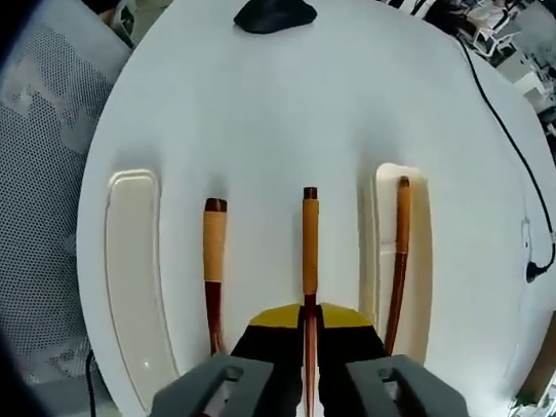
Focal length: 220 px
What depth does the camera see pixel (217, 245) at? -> Estimated at 14.3cm.
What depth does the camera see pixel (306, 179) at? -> Estimated at 16.1cm.
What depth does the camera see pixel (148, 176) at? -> Estimated at 15.0cm.
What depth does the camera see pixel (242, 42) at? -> Estimated at 18.7cm.
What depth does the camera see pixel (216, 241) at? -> Estimated at 14.3cm.
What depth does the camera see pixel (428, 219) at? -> Estimated at 13.9cm.
